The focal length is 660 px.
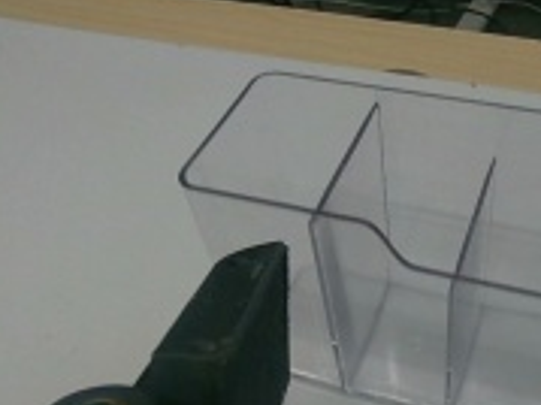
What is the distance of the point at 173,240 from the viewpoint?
0.330 metres

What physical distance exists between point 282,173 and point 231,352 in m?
0.172

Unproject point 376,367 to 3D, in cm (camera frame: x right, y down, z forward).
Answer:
(3.9, 6.0, 23.4)

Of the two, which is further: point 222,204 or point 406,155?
point 406,155

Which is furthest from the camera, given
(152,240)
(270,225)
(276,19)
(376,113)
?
(276,19)

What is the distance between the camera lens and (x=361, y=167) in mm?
221

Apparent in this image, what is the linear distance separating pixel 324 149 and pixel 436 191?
43 mm

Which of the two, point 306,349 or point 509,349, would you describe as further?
point 306,349

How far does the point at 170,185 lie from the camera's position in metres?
0.359

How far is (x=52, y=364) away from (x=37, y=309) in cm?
3.3

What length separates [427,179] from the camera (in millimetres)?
233

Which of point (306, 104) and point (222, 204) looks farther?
point (306, 104)

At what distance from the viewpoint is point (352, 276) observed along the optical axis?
0.197 metres

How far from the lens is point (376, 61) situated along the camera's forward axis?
1.471 feet

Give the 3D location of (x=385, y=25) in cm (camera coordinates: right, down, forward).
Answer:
(8.5, -12.9, 48.4)

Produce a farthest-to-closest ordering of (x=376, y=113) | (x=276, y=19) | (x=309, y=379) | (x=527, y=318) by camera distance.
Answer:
1. (x=276, y=19)
2. (x=309, y=379)
3. (x=376, y=113)
4. (x=527, y=318)

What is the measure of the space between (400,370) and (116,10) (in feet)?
1.367

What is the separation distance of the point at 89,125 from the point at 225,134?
213 mm

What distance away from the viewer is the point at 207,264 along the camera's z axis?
314 mm

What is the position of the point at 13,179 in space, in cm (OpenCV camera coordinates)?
(-13.6, -1.1, 38.3)

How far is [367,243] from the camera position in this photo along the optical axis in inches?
7.12

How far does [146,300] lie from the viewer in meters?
0.305
